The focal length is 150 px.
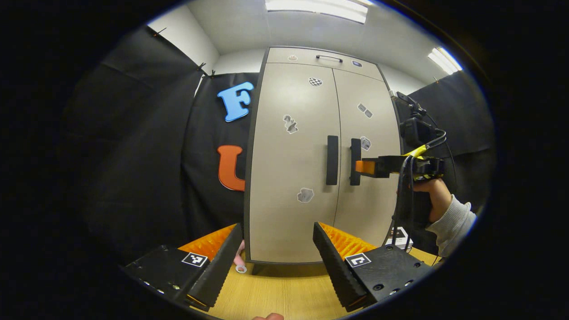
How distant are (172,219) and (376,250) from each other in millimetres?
895

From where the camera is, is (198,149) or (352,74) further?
(198,149)

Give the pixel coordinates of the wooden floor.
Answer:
[279, 291]

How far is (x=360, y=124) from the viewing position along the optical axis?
38.6 cm

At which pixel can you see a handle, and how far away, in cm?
(330, 57), 40.4 cm

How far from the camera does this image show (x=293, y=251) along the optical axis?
1.164 feet

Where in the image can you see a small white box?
[400,236]

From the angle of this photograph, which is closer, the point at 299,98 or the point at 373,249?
the point at 373,249

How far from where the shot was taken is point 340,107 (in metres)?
0.386

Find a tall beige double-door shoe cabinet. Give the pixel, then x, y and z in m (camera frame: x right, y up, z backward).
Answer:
(293,178), at (0.022, -0.055, -0.367)

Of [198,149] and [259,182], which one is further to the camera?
[198,149]

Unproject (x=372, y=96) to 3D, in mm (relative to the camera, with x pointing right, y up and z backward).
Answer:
(316, 259, -402)

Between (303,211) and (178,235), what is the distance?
78.7 cm

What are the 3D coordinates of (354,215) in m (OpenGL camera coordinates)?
(0.210, -0.188, -0.364)

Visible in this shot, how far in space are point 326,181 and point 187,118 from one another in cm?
85.5

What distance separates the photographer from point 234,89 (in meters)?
0.873

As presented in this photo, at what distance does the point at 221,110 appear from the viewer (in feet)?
2.803

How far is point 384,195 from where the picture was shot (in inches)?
14.81

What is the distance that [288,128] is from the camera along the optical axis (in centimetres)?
37.5

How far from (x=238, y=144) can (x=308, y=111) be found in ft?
1.920

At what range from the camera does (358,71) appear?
0.404m
